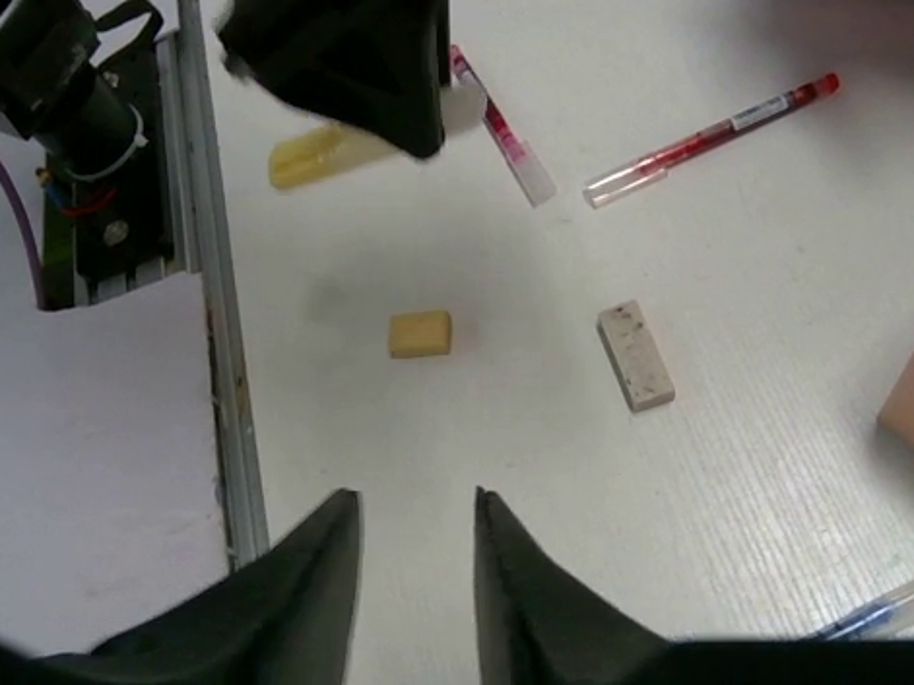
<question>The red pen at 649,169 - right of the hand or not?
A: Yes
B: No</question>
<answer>A</answer>
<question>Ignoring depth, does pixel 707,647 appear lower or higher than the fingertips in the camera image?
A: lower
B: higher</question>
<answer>A</answer>
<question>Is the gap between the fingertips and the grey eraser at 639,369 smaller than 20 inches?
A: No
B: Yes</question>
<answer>B</answer>
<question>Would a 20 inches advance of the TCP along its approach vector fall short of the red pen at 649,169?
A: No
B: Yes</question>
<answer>A</answer>
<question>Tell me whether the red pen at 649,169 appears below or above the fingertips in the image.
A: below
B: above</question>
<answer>B</answer>
